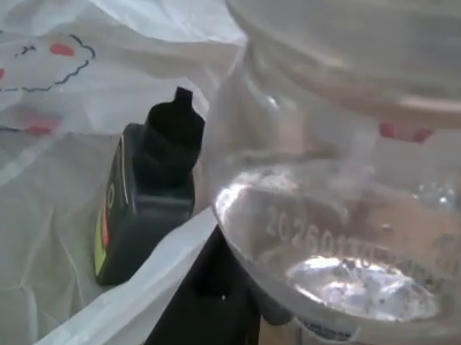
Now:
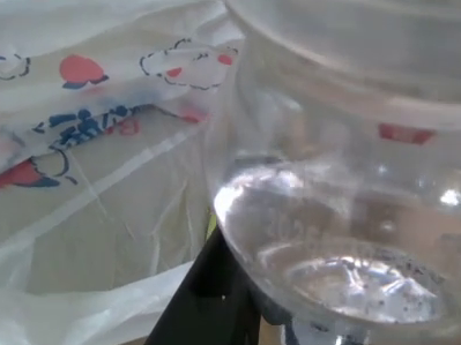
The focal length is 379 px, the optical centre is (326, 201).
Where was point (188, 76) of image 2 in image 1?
[17, 78]
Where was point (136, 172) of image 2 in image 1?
out of view
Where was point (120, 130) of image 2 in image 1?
out of view
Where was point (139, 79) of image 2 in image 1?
out of view
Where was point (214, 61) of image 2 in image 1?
[46, 53]
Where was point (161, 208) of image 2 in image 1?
[25, 250]
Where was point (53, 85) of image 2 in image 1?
out of view
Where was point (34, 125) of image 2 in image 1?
out of view
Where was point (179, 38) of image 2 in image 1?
out of view
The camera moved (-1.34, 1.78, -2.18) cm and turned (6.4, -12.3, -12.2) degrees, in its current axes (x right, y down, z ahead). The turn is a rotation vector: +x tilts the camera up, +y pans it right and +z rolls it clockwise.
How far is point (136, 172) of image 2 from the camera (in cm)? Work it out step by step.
In image 1: out of view, so can't triangulate
Depth ≈ 28.9 cm
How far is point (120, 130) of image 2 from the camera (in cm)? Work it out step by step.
In image 1: out of view, so can't triangulate
Depth ≈ 30.1 cm
